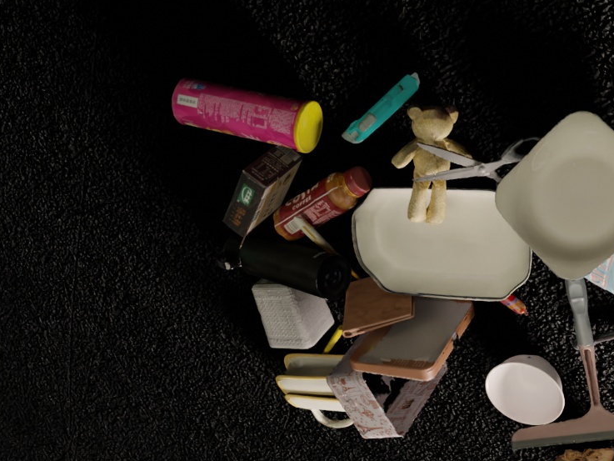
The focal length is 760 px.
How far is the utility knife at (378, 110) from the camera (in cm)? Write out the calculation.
Edges: (347, 141), (418, 77)
Actual size across the view ≈ 12.7 cm
Size in pixels = √((418 − 347)² + (141 − 77)²) = 96 px
Distance from the camera = focal length × actual size / size in pixels = 760 × 12.7 / 96 = 100.5 cm
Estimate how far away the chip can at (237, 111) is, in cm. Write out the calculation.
Edges: (171, 102), (322, 129)
Actual size across the view ≈ 21.6 cm
Size in pixels = √((322 − 171)² + (129 − 102)²) = 153 px
Distance from the camera = focal length × actual size / size in pixels = 760 × 21.6 / 153 = 107.3 cm
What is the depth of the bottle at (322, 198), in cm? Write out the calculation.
Edges: (274, 228), (369, 174)
Actual size across the view ≈ 16.0 cm
Size in pixels = √((369 − 274)² + (228 − 174)²) = 109 px
Distance from the camera = focal length × actual size / size in pixels = 760 × 16.0 / 109 = 111.6 cm
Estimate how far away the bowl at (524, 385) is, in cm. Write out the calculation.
Edges: (485, 390), (562, 390)
Actual size across the view ≈ 11.5 cm
Size in pixels = 562 − 485 = 77 px
Distance from the camera = focal length × actual size / size in pixels = 760 × 11.5 / 77 = 113.5 cm
